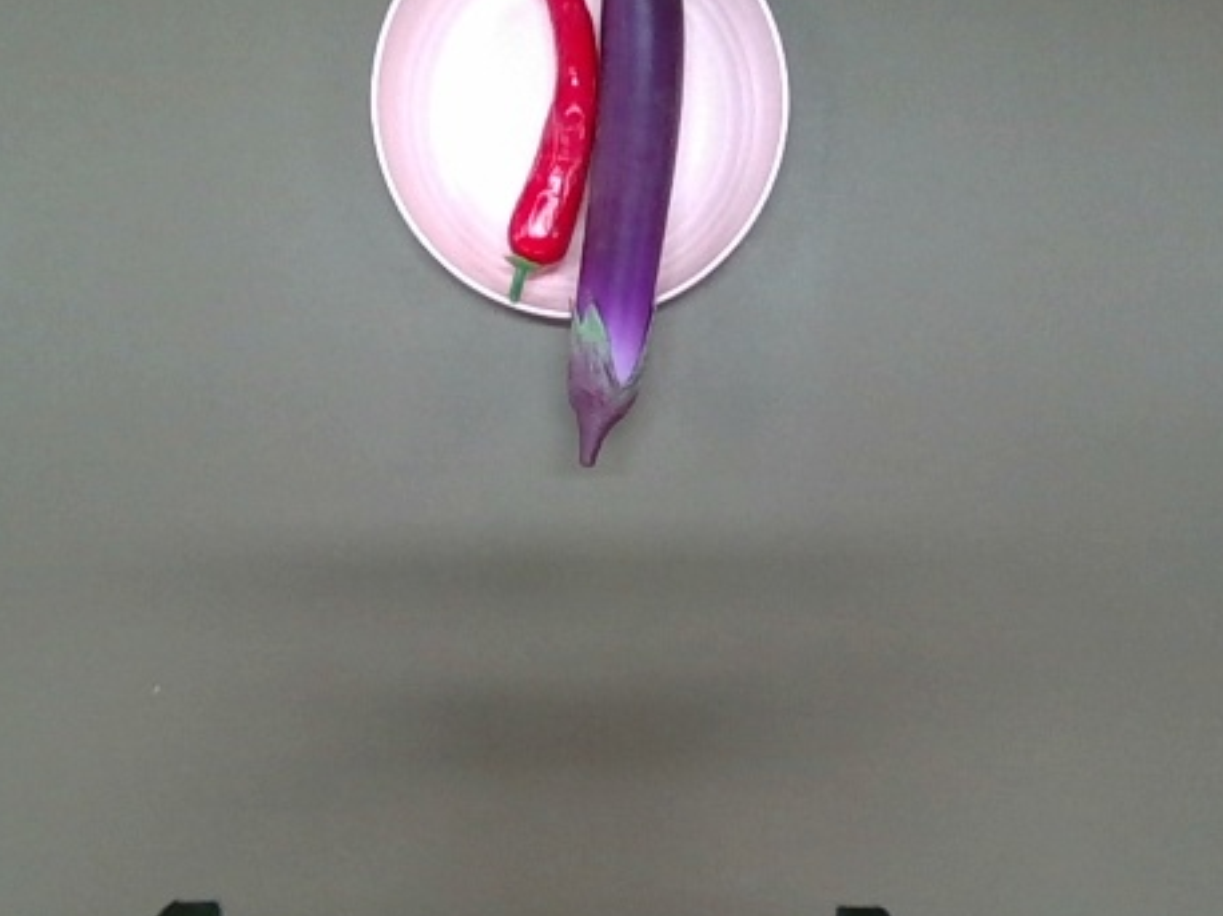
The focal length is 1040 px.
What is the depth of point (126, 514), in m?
0.540
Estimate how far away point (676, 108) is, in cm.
47.2
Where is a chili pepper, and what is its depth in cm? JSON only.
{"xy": [546, 214], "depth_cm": 48.8}
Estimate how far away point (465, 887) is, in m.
0.568
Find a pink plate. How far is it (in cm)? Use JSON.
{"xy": [463, 76], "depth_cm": 50.2}
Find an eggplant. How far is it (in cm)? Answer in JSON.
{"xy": [639, 70], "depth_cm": 45.9}
